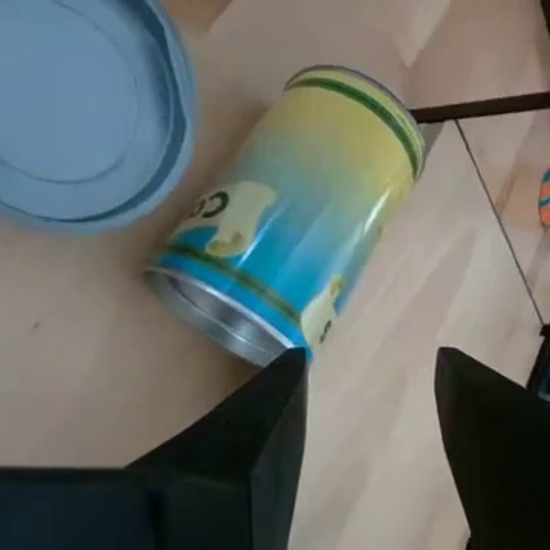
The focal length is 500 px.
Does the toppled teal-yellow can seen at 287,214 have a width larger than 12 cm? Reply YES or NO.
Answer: NO
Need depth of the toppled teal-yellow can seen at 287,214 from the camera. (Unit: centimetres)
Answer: 15.8
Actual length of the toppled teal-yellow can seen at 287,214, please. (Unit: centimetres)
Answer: 11.8
